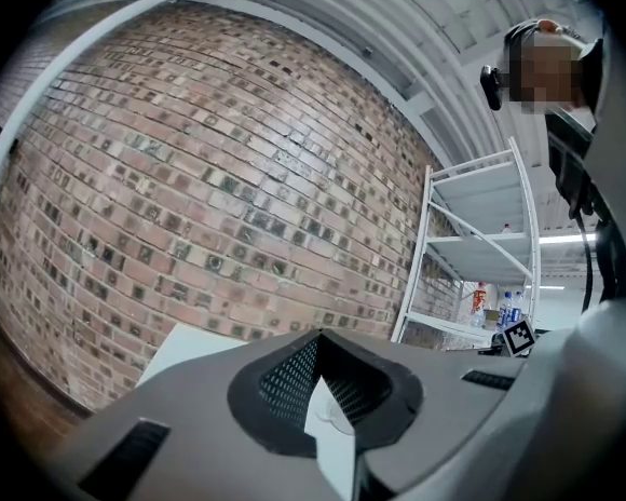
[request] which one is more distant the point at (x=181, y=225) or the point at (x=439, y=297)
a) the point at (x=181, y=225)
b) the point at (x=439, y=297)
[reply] b
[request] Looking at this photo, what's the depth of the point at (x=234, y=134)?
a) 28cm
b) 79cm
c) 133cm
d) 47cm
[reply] d
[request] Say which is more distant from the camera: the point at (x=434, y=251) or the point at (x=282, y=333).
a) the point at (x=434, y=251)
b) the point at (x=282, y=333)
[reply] a
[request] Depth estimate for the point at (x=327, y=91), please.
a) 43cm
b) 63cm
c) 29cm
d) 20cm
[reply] b
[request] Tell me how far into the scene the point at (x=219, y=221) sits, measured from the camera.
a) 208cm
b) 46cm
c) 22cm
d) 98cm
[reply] b
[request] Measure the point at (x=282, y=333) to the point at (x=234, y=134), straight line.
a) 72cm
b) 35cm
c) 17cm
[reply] a
